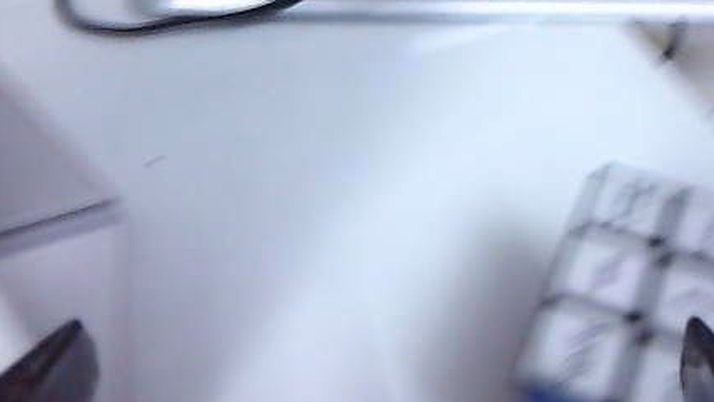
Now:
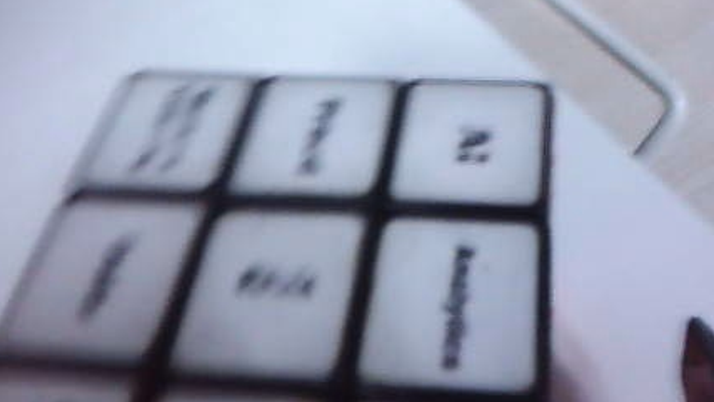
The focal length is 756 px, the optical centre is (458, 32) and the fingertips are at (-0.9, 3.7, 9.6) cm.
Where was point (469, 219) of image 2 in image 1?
out of view
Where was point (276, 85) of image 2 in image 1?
[695, 193]
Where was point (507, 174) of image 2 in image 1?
out of view
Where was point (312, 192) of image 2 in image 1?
out of view
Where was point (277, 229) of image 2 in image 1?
[704, 272]
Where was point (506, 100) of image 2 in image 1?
out of view
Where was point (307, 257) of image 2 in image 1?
out of view
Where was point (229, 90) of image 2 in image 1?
[663, 189]
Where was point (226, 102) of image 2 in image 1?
[662, 195]
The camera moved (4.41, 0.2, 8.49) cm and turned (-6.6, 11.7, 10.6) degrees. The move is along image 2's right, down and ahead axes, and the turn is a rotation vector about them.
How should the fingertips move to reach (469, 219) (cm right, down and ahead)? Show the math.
Same point in image 1: out of view, so can't triangulate
Depth by eye: about 8.2 cm
Right of the camera = (x - centre x) * depth / focal length = (469 - 458) * 8.2 / 756 = 0.1 cm
Down from the camera = (y - centre y) * depth / focal length = (219 - 32) * 8.2 / 756 = 2.0 cm
From the fingertips = (right, down, depth) - fingertips = (0.1, 2.0, 8.2) - (-0.9, 3.7, 9.6) = (1.0, -1.7, -1.4) cm
Is that point where the fingertips would close? no
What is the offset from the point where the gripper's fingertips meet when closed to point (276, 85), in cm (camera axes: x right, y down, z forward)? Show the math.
Same point in image 1: (695, 193)
Lens distortion: small
Without the rotation = (695, 193) rotated by (6.6, -11.7, -10.6) degrees = (548, 69)
Shift in x = 548 - 276 = 272 px
Pixels from centre = 548 - 458 = 90 px
Depth = (focal length * move right - pixels from centre * move ahead) / shift = (756 * 4.41 - 90 * 8.49) / 272 = (3333.96 - 764.1) / 272 = 2569.86 / 272 = 9.4 cm
Right of the camera = (x - centre x) * depth / focal length = (276 - 458) * 9.4 / 756 = -2.3 cm
Down from the camera = (y - centre y) * depth / focal length = (85 - 32) * 9.4 / 756 = 0.7 cm
From the fingertips = (right, down, depth) - fingertips = (-2.3, 0.7, 9.4) - (-0.9, 3.7, 9.6) = (-1.4, -3.0, -0.2) cm
Is that point where the fingertips would close? no
